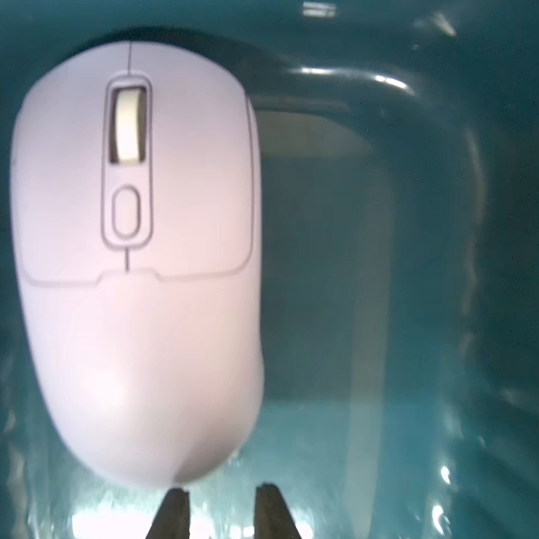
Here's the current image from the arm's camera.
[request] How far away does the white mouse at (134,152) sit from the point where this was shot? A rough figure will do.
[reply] 73 mm
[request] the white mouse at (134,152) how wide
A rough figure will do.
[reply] 51 mm
